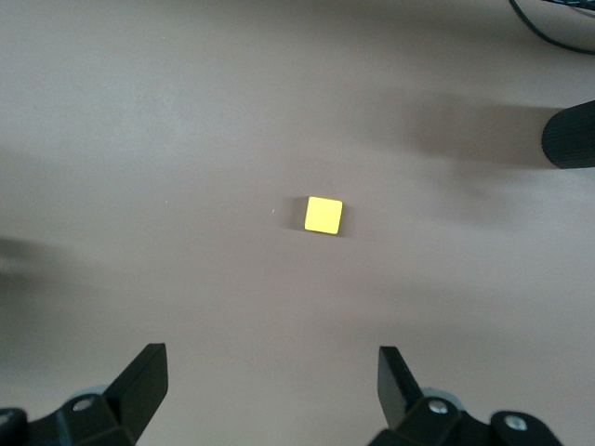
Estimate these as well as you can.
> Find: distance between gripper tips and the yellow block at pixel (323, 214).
Around 38.3 cm.
